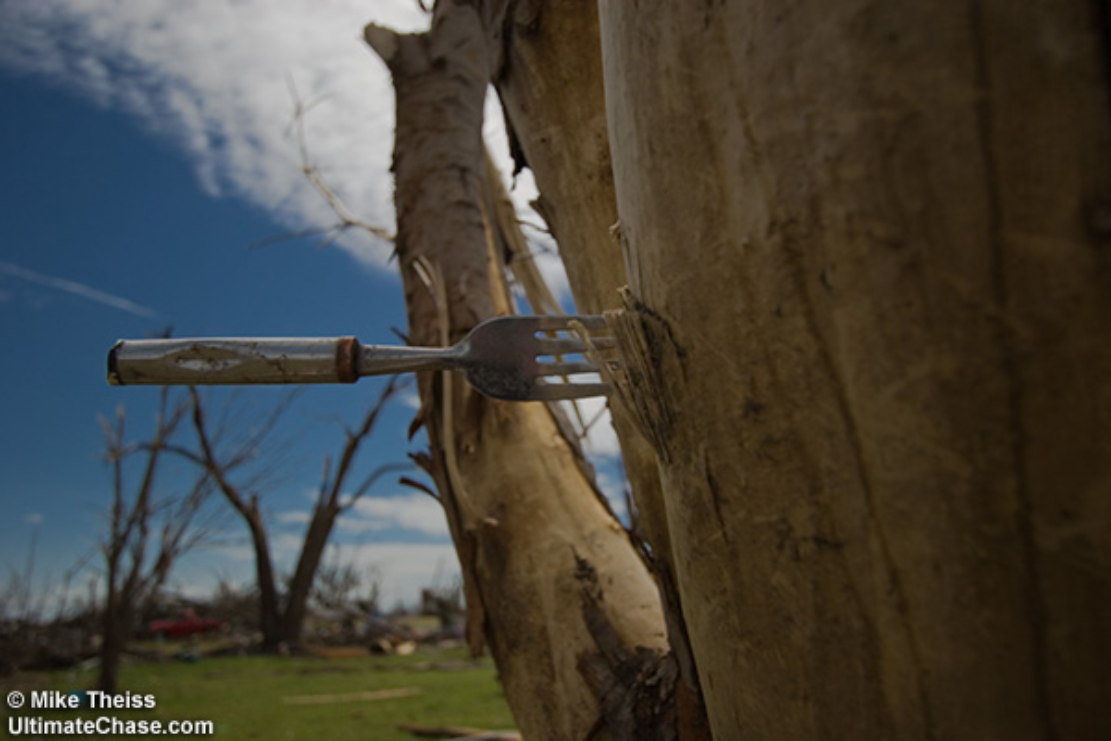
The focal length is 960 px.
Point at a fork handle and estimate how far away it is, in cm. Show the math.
Pixel: (263, 360)
Endpoints: (108, 364), (452, 360)
Span in pixels = √((452 − 108)² + (364 − 360)²) = 344 px
Real span ≈ 11.4 cm
Distance = focal length × real span / span in pixels = 960 × 11.4 / 344 = 31.8 cm
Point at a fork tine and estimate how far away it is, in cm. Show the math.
Pixel: (567, 391)
Endpoints: (528, 395), (611, 389)
Span in pixels = √((611 − 528)² + (395 − 389)²) = 83 px
Real span ≈ 3.0 cm
Distance = focal length × real span / span in pixels = 960 × 3.0 / 83 = 34.7 cm
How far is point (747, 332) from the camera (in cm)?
22.9
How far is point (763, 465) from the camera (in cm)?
23.0
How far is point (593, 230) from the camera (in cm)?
43.8
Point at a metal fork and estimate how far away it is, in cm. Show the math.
Pixel: (349, 360)
Endpoints: (108, 364), (611, 345)
Span in pixels = √((611 − 108)² + (364 − 345)²) = 503 px
Real span ≈ 16.9 cm
Distance = focal length × real span / span in pixels = 960 × 16.9 / 503 = 32.3 cm
